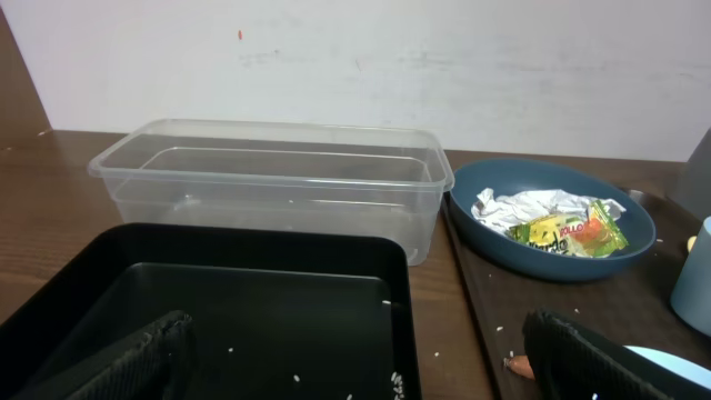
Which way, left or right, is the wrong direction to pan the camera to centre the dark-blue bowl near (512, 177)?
Left

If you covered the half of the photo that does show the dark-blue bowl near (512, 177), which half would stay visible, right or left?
Left

